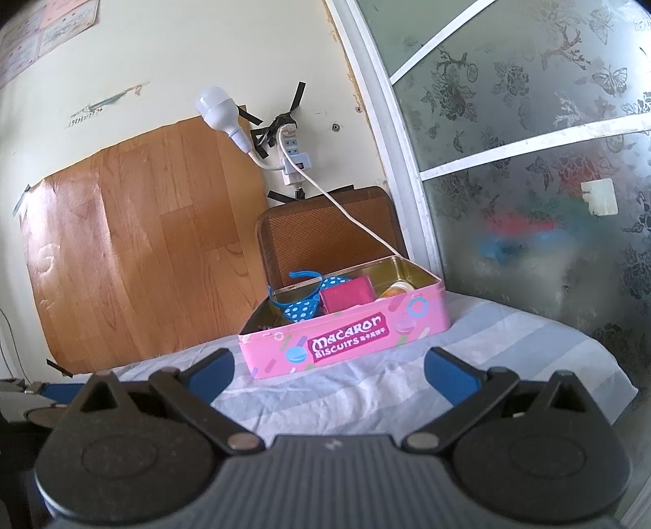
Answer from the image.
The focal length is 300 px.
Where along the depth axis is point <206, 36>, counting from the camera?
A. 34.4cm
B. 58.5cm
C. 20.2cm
B. 58.5cm
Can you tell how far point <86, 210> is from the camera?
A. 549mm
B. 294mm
A. 549mm
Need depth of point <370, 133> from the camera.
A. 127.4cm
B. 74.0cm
B. 74.0cm
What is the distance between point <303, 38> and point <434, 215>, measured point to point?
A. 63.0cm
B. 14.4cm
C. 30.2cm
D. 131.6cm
A. 63.0cm
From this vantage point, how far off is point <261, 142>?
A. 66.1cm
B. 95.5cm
A. 66.1cm
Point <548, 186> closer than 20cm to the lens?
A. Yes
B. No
B. No
